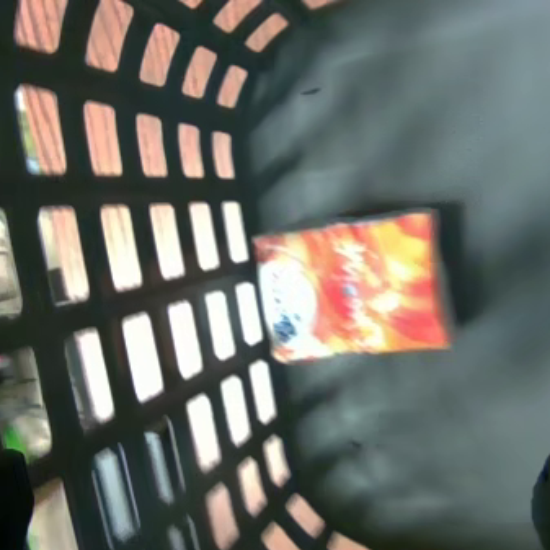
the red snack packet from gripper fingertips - 12.0 cm
